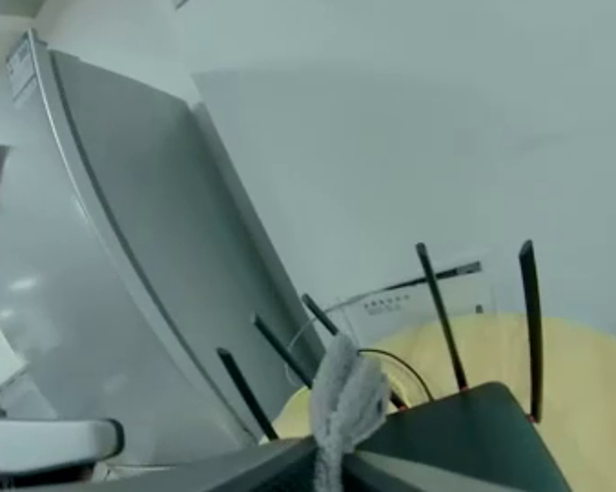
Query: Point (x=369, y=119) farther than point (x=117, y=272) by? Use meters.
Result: Something like 0.146 m.
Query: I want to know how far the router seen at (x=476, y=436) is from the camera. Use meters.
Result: Its depth is about 0.203 m.
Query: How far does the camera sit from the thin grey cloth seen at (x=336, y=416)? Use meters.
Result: Close to 0.092 m.
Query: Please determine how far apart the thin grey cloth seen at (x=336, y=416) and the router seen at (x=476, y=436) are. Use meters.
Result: Around 0.227 m.
